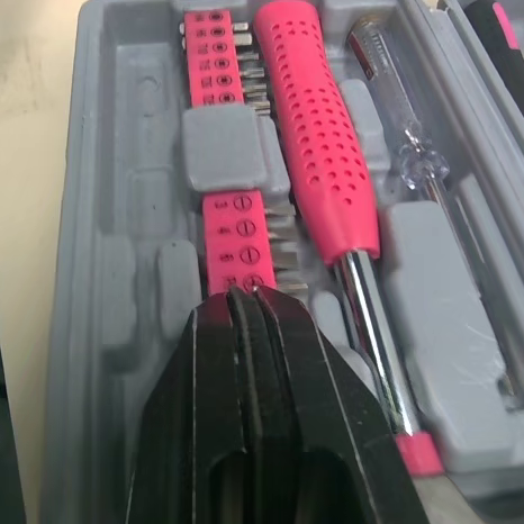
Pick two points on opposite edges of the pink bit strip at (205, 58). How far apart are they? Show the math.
Actual span ≈ 1.6 cm
Edge pixels: (186, 60), (235, 55)
Apparent span = √((235 − 186)² + (60 − 55)²) = 49 px
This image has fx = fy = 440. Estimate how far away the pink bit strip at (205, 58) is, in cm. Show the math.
Depth = focal length × actual span ÷ apparent span = 440 × 1.6 ÷ 49 = 14.4 cm
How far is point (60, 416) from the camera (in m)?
0.089
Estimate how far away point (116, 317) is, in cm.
10.5
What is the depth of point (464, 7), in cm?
16.3
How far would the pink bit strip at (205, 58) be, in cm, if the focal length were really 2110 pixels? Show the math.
Depth = focal length × actual span ÷ apparent span = 2110 × 1.6 ÷ 49 = 68.9 cm
